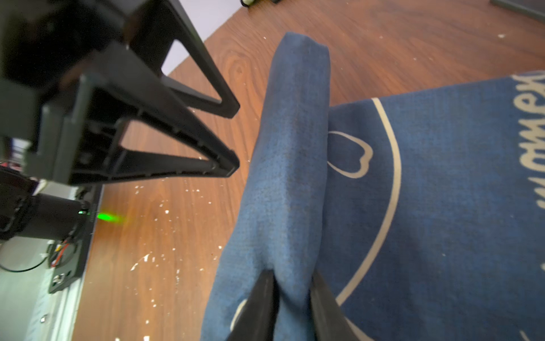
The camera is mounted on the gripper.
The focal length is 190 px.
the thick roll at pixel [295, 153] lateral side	right
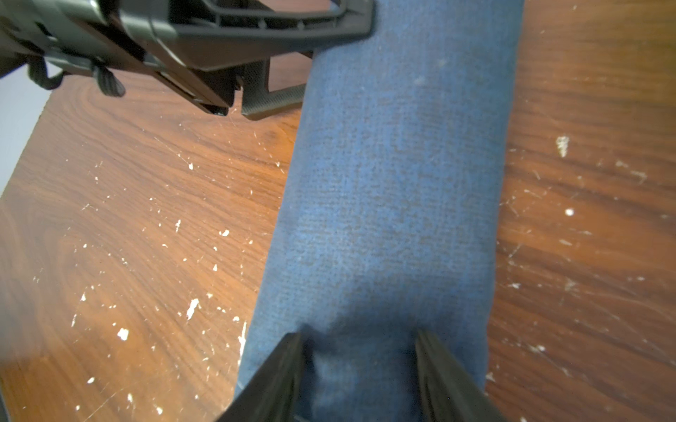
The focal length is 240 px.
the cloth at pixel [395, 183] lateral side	right
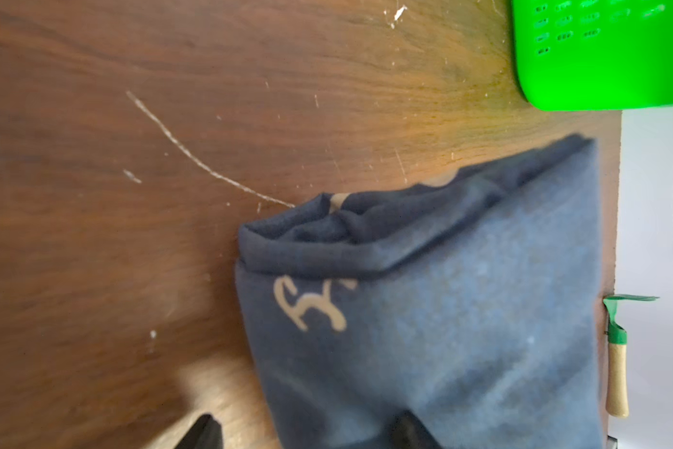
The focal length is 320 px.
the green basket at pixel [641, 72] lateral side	right
